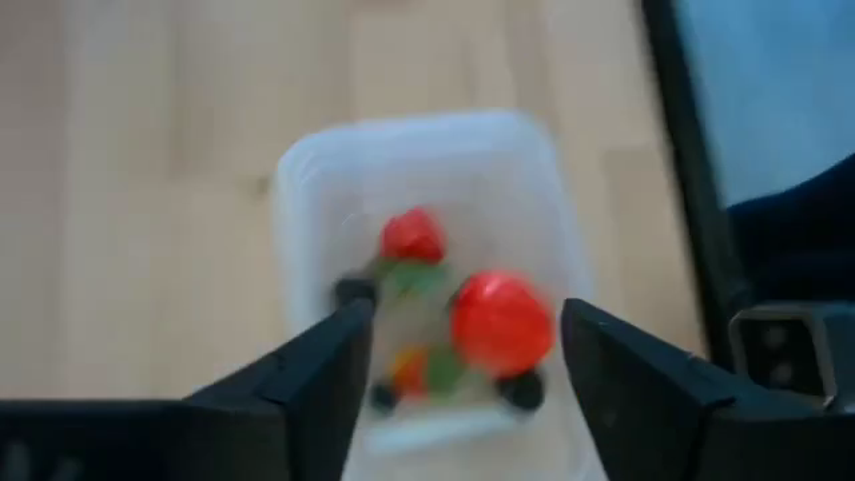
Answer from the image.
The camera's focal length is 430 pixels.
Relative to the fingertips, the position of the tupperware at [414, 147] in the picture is higher.
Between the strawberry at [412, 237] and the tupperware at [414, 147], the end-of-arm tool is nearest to the strawberry.
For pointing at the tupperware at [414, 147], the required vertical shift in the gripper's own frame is up.
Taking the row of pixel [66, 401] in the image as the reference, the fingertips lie above it.
